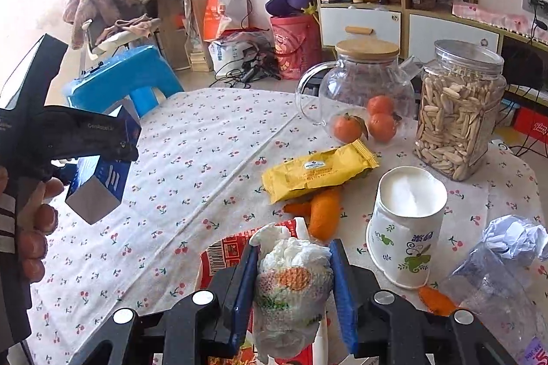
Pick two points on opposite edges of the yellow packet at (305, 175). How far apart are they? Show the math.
Physical size ≈ 13.0 cm
Opposite edges: (265, 187), (373, 155)
Apparent size = √((373 − 265)² + (187 − 155)²) = 113 px
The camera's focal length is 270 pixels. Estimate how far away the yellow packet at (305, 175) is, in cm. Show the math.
Depth = focal length × physical size ÷ apparent size = 270 × 13.0 ÷ 113 = 31.1 cm
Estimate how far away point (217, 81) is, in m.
1.530
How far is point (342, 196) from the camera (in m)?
0.294
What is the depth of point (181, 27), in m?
1.821
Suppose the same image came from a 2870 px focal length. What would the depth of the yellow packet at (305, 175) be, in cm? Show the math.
Depth = focal length × physical size ÷ apparent size = 2870 × 13.0 ÷ 113 = 330.2 cm
